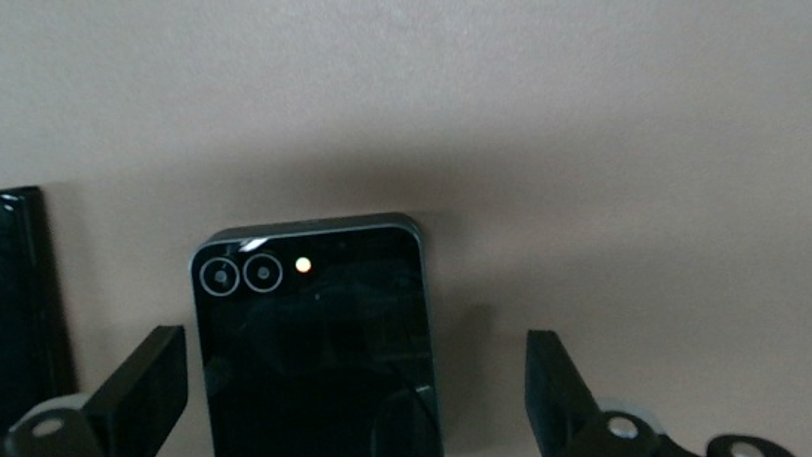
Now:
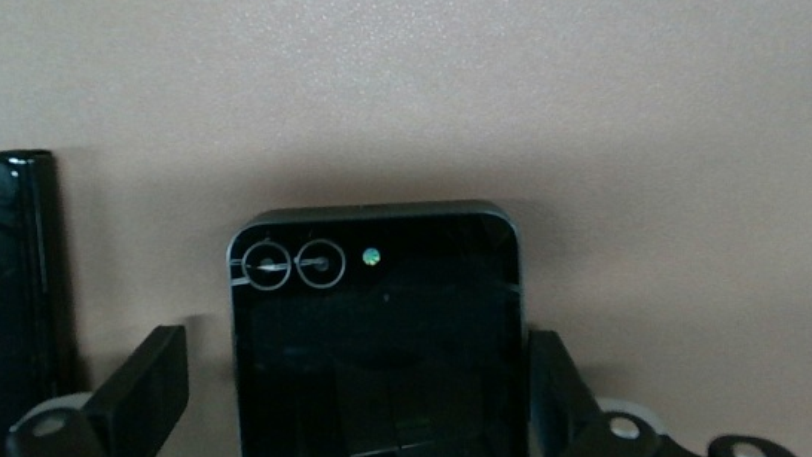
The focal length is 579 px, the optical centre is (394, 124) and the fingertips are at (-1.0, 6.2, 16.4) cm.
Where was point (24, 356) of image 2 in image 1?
[26, 353]
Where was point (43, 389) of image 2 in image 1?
[43, 377]
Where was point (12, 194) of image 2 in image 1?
[9, 225]
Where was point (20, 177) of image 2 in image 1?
[14, 211]
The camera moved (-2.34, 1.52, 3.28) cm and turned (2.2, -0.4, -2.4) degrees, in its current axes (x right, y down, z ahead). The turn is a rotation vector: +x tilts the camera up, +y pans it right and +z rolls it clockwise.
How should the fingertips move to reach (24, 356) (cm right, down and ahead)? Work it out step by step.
Same point in image 1: (26, 353)
Lens distortion: small
With the camera's turn undone = (26, 353) rotated by (-2.2, 0.4, 2.4) degrees = (16, 362)
Disparity in x = 16 - 24 = -8 px, too small to triangulate
Depth by eye ≈ 14.6 cm
Right of the camera ≈ -9.5 cm
Down from the camera ≈ 5.9 cm
From the fingertips = (right, down, depth) - fingertips = (-9.5, 5.9, 14.6) - (-1.0, 6.2, 16.4) = (-8.5, -0.3, -1.8) cm
Between the fingers? no
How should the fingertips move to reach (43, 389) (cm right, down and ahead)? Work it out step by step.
Same point in image 1: (43, 377)
Lens distortion: small, but the parallax is too slight for a reliable depth
Depth by eye ≈ 14.6 cm
Right of the camera ≈ -9.0 cm
Down from the camera ≈ 6.8 cm
From the fingertips = (right, down, depth) - fingertips = (-9.0, 6.8, 14.6) - (-1.0, 6.2, 16.4) = (-8.0, 0.6, -1.8) cm
Between the fingers? no
